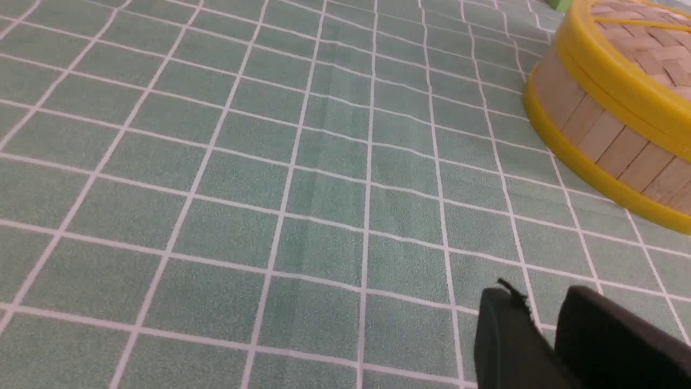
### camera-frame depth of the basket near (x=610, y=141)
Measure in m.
The camera is 0.336 m from the basket near (x=610, y=141).

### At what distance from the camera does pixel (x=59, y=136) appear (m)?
0.253 m from the camera.

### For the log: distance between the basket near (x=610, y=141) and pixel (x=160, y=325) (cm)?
My estimate is 30.4 cm.

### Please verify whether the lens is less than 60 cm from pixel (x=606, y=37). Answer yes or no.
yes

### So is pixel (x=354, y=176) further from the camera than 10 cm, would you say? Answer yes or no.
yes

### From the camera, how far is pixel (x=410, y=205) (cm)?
Estimated at 28.9 cm.

